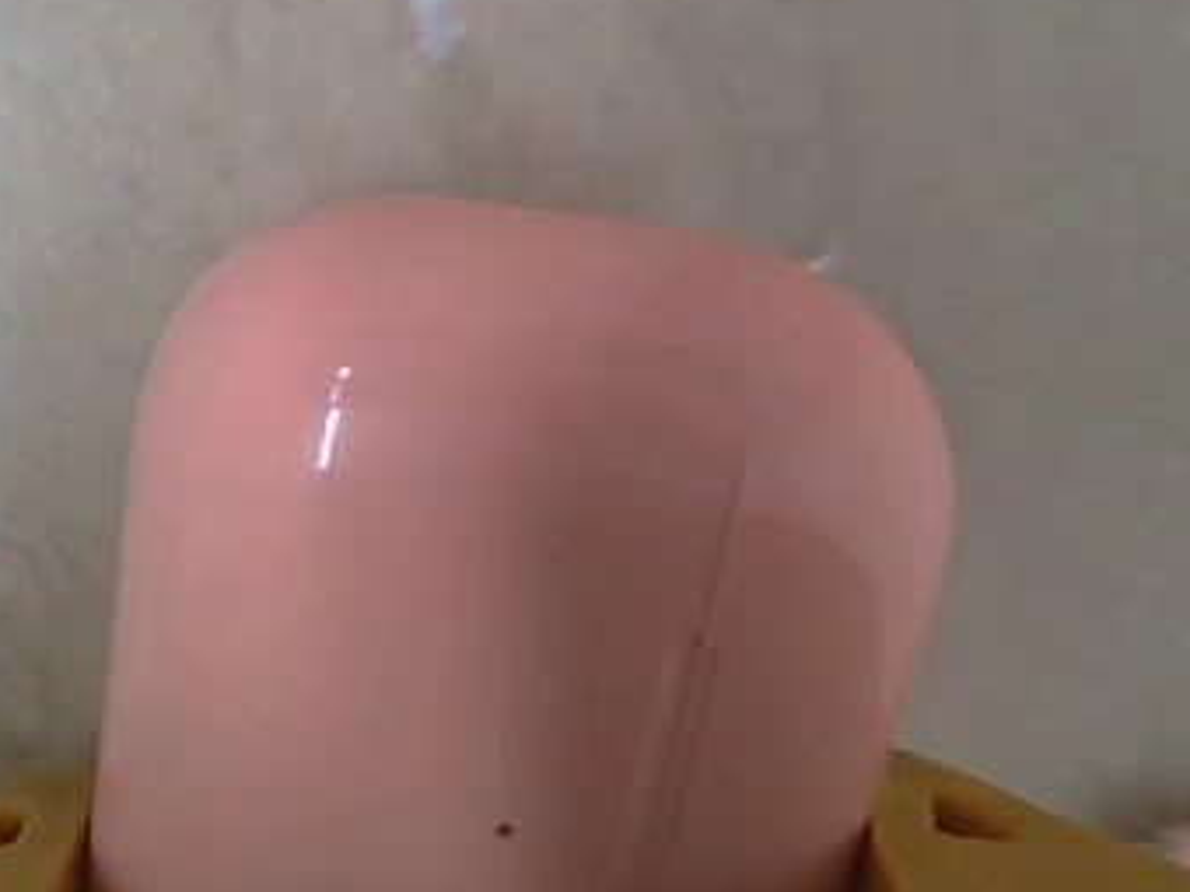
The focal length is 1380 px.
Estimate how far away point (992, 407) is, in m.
0.105
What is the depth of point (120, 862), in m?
0.076
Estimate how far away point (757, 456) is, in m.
0.066
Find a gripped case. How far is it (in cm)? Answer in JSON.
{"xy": [519, 620], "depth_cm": 6.7}
